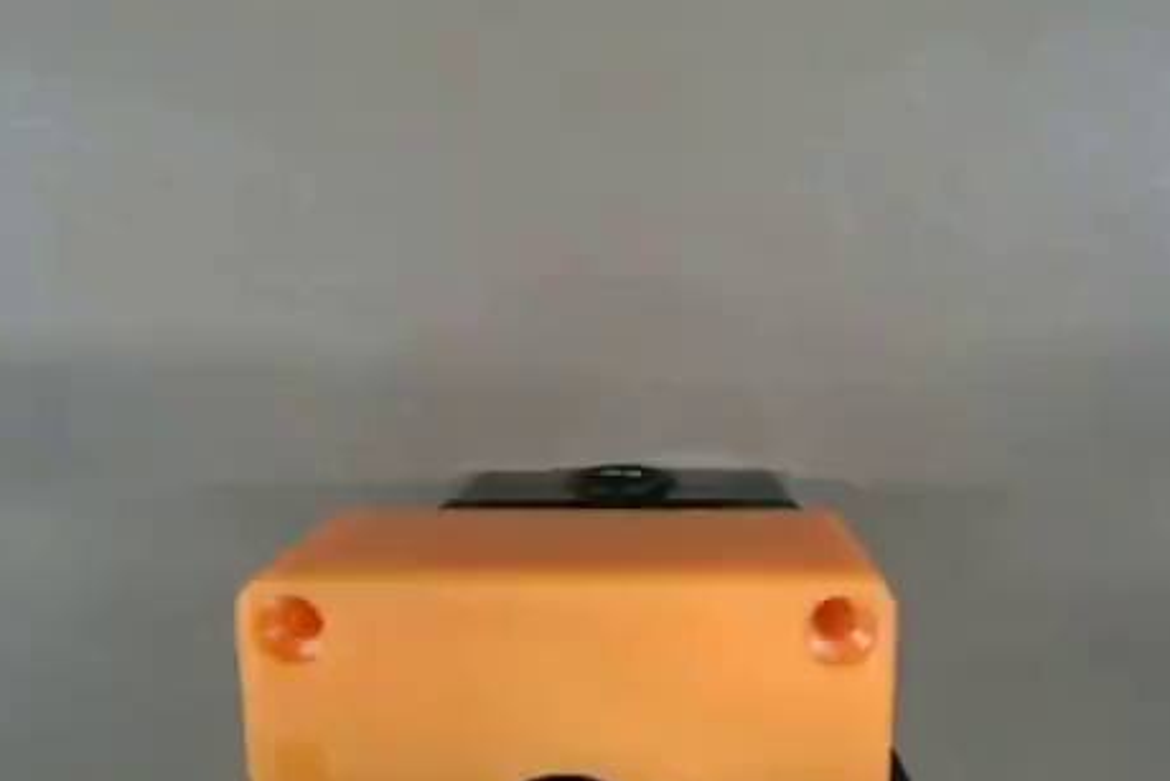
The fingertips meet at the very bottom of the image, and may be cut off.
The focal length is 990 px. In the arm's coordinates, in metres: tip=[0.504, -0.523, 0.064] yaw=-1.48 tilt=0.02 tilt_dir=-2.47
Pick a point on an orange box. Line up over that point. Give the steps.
Orange box: at (695, 660)
Spot straight below the gripper: (593, 771)
Error right in the picture ≈ 0.014 m
Error up in the picture ≈ 0.032 m
Picture right, in the arm's axes = (cos(yaw), sin(yaw)) = (cos(-1.48), sin(-1.48)) = (0.091, -0.996)
Picture up, in the arm's axes = (-sin(yaw), cos(yaw)) = (0.996, 0.091)
Move = error right × picture right + error up × picture up = 0.014 × (0.091, -0.996) + 0.032 × (0.996, 0.091) = (0.033, -0.011) m
New position = tip + move = (0.504, -0.523) + (0.033, -0.011) = (0.537, -0.534) m
Length of the move = √(0.033² + (-0.011)²) = 0.035 m
Already lined up (within 0.02 m)? 0.035 ≥ 0.02, so no
